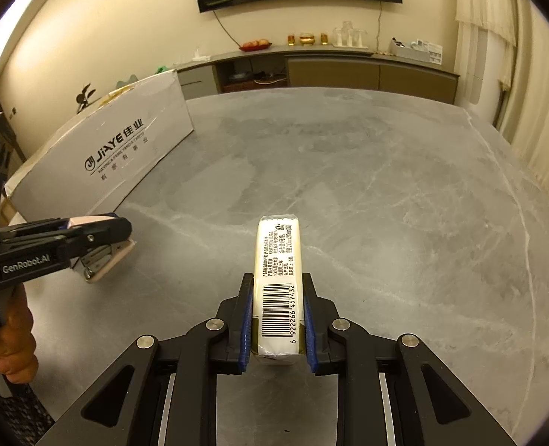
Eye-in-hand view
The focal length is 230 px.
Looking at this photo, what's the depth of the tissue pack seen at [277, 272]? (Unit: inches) 4.2 inches
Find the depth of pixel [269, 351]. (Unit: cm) 8.6 centimeters
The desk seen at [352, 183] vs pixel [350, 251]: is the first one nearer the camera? no
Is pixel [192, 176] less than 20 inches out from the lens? yes
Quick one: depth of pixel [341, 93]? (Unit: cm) 42.0 centimeters
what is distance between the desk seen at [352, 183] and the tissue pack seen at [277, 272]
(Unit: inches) 6.3 inches
